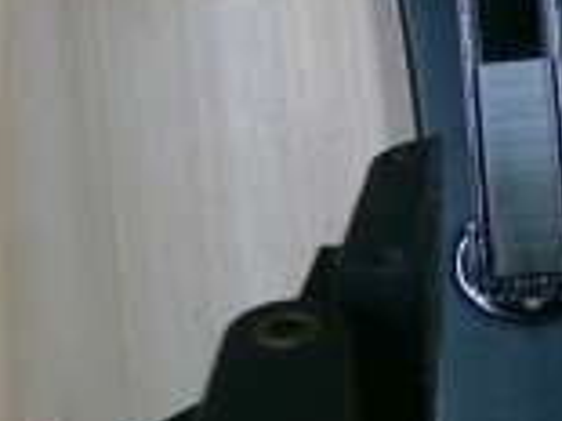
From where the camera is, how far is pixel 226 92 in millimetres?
177

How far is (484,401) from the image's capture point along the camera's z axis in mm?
147

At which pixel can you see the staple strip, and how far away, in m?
[520,165], 0.119 m

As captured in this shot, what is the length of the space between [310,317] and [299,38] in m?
0.108

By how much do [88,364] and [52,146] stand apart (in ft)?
0.158

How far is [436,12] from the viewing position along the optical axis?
14.8 centimetres

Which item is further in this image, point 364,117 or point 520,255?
point 364,117

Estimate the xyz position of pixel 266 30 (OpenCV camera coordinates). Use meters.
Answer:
(-0.003, -0.039, 0.174)

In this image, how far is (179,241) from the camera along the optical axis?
0.593 ft

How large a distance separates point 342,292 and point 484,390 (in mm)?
83

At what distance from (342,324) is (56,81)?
0.134 metres

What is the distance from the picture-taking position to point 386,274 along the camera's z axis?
74mm

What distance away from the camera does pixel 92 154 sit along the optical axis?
0.186m

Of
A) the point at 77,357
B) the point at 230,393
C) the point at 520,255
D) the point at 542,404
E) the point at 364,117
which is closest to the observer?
the point at 230,393

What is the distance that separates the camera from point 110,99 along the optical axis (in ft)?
0.606

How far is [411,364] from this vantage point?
0.075 metres

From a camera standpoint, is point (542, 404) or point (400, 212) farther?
point (542, 404)

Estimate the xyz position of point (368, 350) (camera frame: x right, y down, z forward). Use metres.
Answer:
(0.008, 0.013, 0.076)
